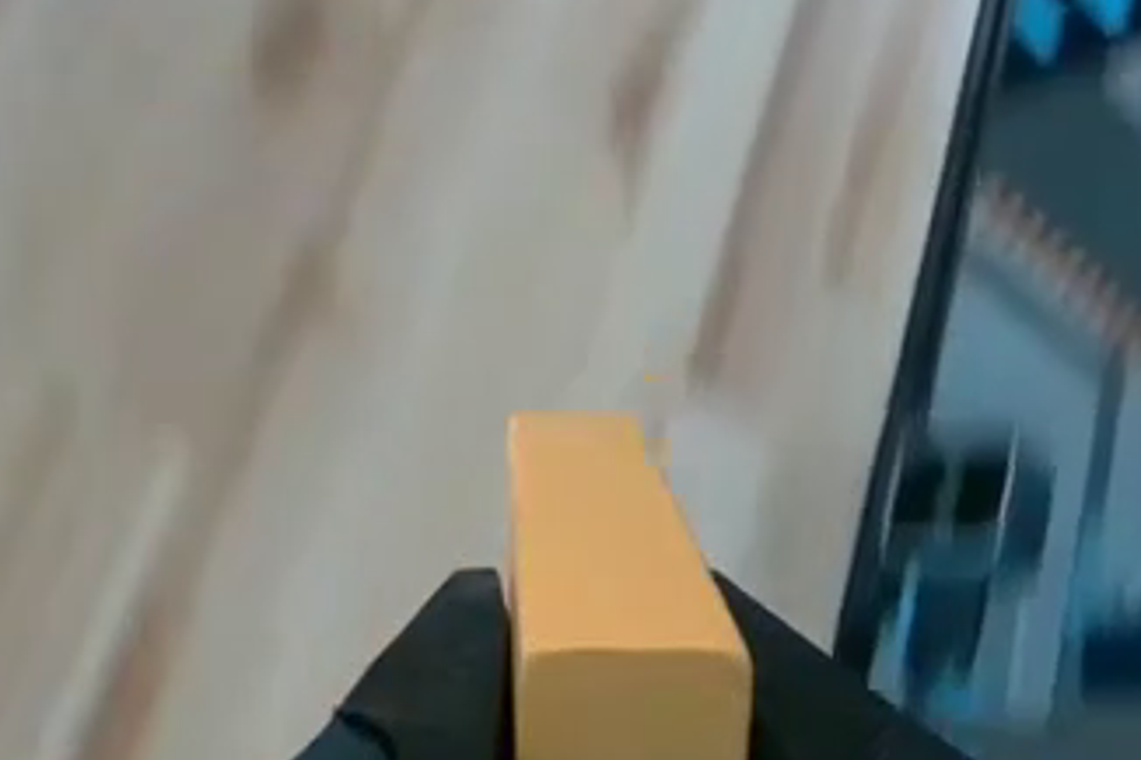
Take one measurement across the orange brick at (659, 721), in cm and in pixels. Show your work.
True size: about 1.6 cm
Edge pixels: (512, 725), (749, 720)
Size in the image = sqrt((749 - 512)^2 + (725 - 720)^2) = 237 px
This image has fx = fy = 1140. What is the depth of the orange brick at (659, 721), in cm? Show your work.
Depth = focal length * true size / size in the image = 1140 * 1.6 / 237 = 7.7 cm
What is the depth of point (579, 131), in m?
0.350
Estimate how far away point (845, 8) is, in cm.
42.9
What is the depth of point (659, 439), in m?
0.355
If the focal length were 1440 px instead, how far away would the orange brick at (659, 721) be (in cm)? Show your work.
Depth = focal length * true size / size in the image = 1440 * 1.6 / 237 = 9.7 cm
